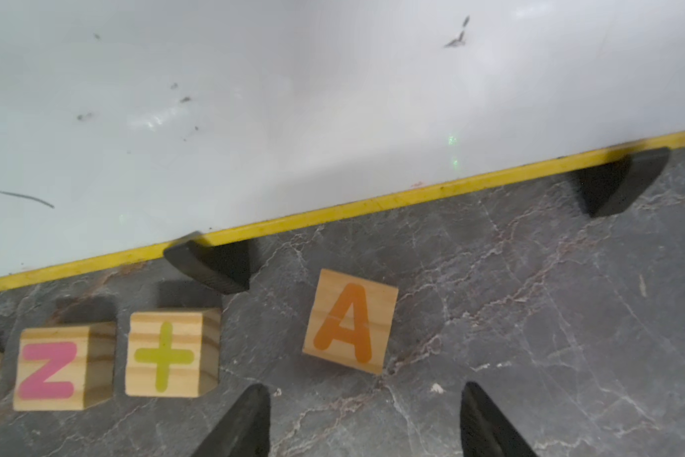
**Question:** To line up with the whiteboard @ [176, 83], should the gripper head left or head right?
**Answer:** Left.

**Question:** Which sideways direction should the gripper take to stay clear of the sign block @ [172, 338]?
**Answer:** Right.

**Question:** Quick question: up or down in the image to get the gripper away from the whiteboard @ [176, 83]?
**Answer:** Down.

